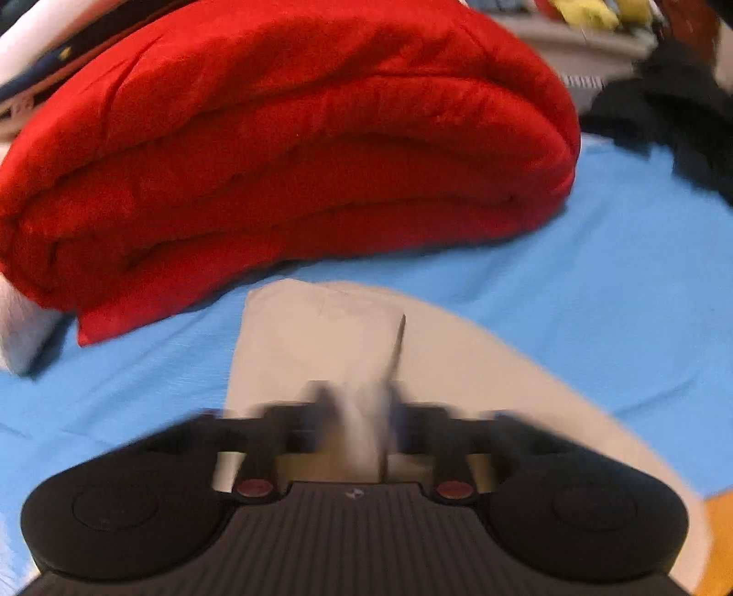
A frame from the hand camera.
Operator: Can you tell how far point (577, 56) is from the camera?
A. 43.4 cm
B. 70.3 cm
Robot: A
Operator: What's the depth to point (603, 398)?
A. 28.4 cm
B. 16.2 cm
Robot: B
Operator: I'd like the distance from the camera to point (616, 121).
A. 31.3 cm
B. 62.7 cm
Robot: A
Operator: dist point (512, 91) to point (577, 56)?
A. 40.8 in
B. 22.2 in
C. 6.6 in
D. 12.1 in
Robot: B
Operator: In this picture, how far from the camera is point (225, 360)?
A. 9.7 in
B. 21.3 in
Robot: A
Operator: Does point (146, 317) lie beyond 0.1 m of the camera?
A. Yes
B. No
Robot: A
